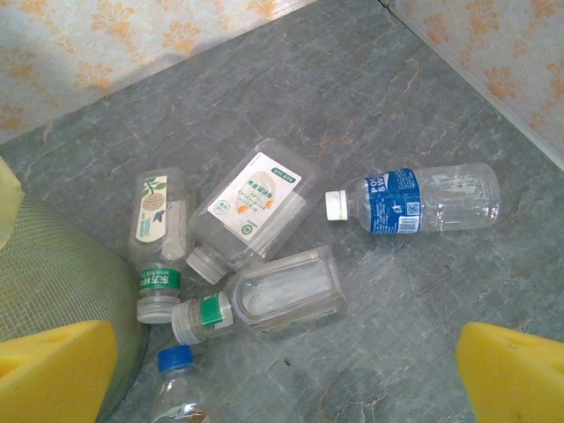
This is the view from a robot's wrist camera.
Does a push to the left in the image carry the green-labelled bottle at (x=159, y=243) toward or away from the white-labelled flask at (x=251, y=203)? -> away from
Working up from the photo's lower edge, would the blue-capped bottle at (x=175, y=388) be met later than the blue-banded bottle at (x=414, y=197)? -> no
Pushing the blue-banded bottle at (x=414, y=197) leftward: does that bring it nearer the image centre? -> yes
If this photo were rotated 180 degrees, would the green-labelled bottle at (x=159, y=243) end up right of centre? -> yes
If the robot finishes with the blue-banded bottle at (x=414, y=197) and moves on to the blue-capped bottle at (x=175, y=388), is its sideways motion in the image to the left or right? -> left
